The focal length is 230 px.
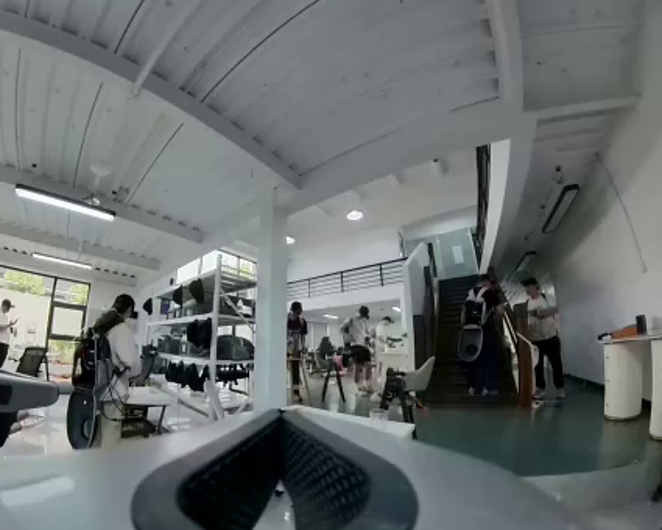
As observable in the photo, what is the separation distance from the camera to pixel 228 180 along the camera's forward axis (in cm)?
230.5

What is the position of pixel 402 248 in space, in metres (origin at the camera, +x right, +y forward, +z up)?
(2.245, 7.426, 0.527)

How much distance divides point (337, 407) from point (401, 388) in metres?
1.781

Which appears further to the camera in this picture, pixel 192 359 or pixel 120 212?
pixel 120 212

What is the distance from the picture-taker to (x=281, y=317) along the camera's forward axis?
219.0 cm

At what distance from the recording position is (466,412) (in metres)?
2.445

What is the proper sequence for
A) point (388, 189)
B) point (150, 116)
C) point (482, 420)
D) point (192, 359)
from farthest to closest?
point (388, 189)
point (482, 420)
point (192, 359)
point (150, 116)

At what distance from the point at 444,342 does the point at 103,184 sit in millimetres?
5874

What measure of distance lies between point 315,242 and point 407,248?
10.486 feet

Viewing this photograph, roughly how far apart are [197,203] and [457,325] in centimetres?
509.1

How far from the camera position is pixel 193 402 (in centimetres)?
169.2

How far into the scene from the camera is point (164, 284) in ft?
13.592

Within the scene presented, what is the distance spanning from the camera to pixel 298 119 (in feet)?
5.692

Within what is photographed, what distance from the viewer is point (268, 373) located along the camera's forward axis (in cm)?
189.9

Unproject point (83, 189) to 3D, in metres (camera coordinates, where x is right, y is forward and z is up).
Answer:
(-2.842, 1.821, 1.023)

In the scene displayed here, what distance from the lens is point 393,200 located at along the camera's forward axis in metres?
7.725

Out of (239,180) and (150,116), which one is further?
(239,180)

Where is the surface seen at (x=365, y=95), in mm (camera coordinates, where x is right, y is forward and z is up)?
(287, 1584, 1239)

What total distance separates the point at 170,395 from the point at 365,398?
287.8cm

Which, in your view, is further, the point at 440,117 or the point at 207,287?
the point at 207,287

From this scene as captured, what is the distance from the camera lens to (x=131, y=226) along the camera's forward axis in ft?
9.207

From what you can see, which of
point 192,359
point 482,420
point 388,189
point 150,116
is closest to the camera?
point 150,116

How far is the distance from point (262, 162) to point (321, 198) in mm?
703
